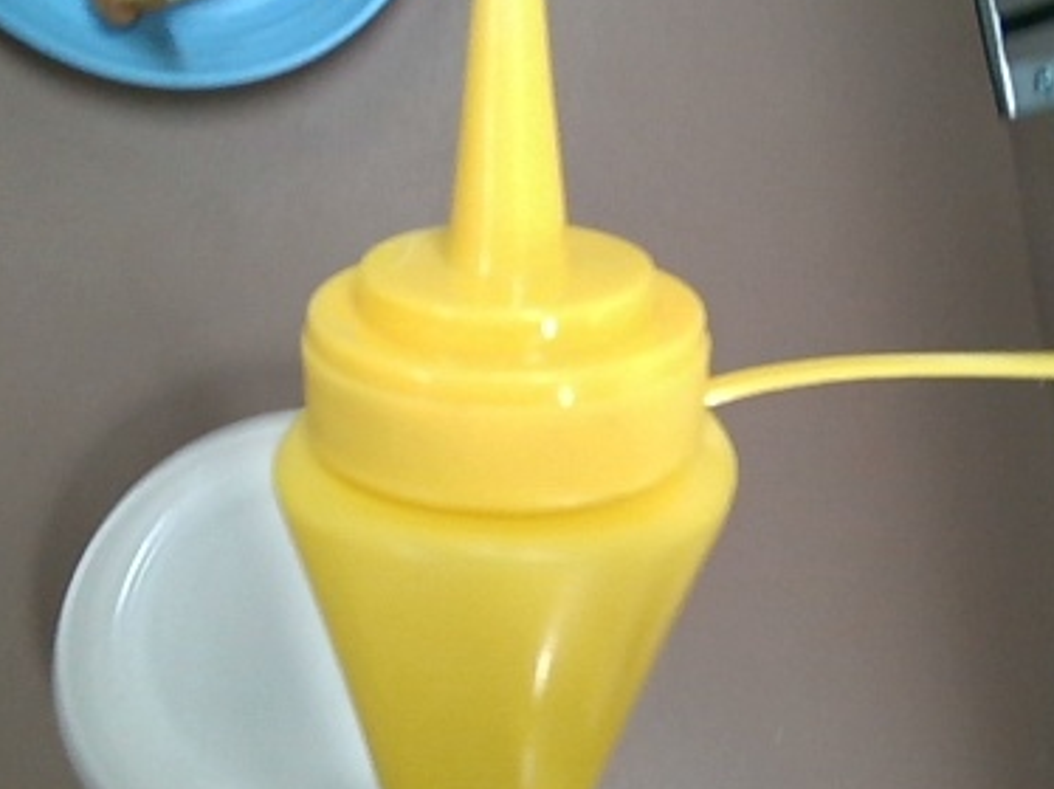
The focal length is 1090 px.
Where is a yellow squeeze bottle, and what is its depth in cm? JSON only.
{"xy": [508, 469], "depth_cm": 9.2}
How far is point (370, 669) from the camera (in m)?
0.10
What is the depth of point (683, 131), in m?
0.47
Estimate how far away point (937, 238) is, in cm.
51.4
